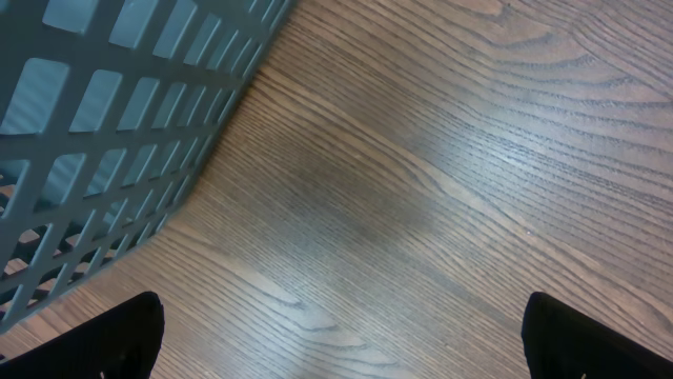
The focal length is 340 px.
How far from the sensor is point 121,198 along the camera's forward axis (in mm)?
206

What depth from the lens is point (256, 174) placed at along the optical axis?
0.969 feet

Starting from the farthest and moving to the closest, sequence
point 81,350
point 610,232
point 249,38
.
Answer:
point 610,232, point 249,38, point 81,350

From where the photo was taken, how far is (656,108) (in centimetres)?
23.7

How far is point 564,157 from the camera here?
25.2cm

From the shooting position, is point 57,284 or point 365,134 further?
point 365,134

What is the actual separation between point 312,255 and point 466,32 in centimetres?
21.4

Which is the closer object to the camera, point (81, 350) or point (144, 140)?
point (81, 350)

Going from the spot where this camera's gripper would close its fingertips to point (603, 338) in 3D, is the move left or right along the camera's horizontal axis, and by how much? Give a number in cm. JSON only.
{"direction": "right", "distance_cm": 5.3}

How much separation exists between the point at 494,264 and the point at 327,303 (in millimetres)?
145

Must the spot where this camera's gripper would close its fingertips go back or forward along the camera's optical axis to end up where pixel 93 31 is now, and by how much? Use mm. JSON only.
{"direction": "forward", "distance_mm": 25}

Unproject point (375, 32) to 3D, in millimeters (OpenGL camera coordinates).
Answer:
(29, 121, -261)

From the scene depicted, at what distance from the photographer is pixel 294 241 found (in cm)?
29.9

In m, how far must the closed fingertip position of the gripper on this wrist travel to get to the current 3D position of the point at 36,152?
0.128

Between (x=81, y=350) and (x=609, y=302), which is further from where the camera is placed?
(x=609, y=302)

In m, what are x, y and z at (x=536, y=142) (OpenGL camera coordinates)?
(0.149, 0.036, -0.254)

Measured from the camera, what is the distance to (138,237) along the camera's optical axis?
273 mm

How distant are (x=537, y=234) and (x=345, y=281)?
6.28 inches

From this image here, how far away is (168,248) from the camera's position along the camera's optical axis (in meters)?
0.323

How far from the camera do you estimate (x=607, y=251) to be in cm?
25.7

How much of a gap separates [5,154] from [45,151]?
0.016 meters

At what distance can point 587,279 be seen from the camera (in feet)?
0.864

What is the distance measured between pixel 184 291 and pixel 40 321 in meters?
0.184

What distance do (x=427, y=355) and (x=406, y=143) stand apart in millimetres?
184

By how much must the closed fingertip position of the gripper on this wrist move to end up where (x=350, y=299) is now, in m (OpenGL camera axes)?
(0.012, -0.062, -0.204)

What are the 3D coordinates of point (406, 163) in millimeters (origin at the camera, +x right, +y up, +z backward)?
(54, 21, -273)

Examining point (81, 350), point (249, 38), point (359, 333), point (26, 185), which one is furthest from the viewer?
point (359, 333)
